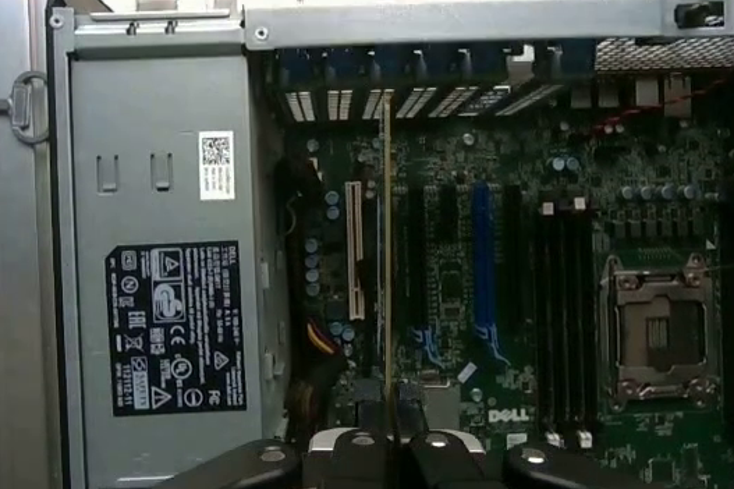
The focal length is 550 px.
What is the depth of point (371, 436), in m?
0.109
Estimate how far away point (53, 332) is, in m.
0.363
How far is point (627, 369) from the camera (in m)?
0.352
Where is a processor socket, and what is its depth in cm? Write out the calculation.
Position in the image: (660, 351)
Edges: (657, 269), (661, 397)
Apparent size = √((661 − 657)² + (397 − 269)²) = 128 px
Actual size ≈ 8.3 cm
Distance from the camera = focal length × actual size / apparent size = 550 × 8.3 / 128 = 35.7 cm
